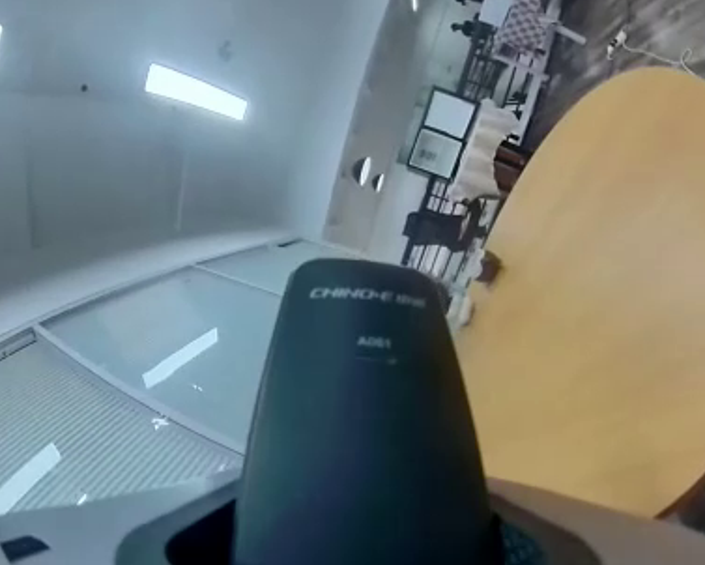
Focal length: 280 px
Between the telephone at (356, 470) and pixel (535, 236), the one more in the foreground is the telephone at (356, 470).
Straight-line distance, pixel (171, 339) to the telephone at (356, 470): 126 centimeters.
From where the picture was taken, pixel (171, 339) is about 104 centimeters away.
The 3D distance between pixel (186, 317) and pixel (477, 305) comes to 127 centimeters.
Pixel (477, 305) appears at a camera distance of 84 centimeters.
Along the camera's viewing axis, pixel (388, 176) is 491 centimeters out.
